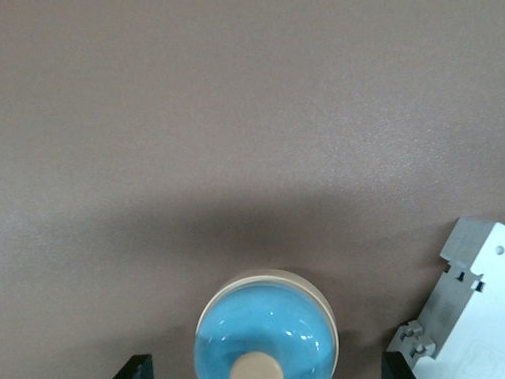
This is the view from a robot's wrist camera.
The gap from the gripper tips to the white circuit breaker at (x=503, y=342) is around 92 millimetres.
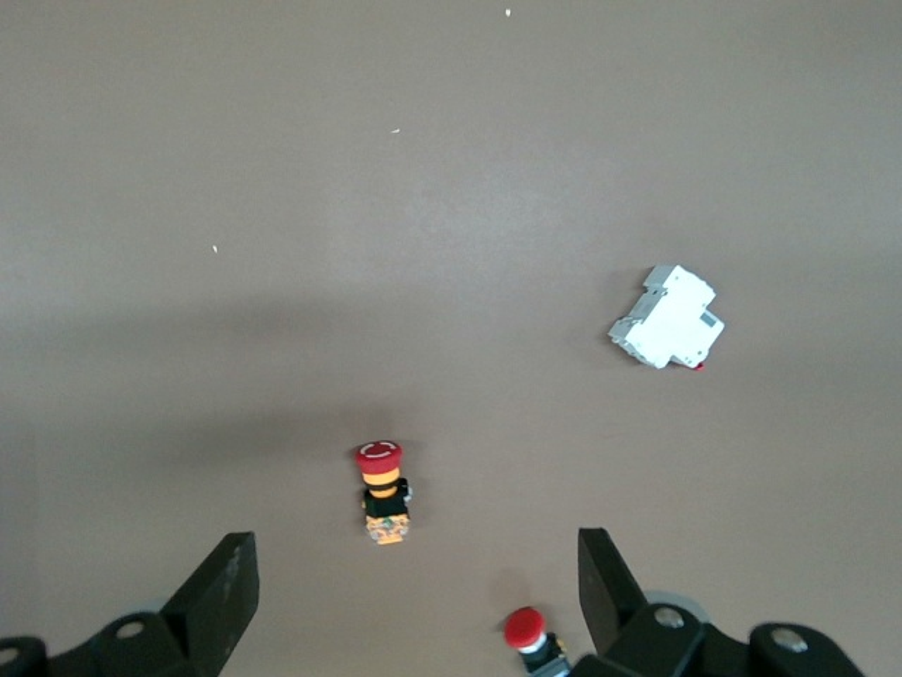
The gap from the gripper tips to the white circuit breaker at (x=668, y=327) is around 338 millimetres.
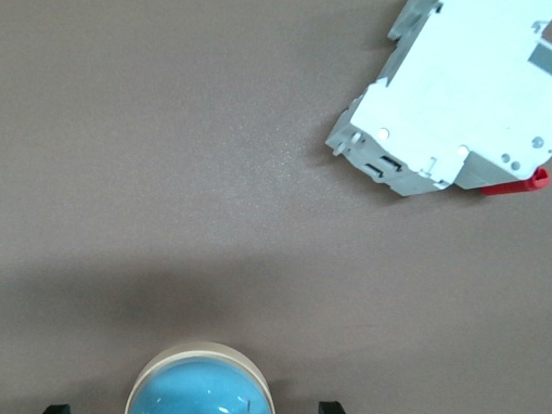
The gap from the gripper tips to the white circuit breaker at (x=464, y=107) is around 148 millimetres.
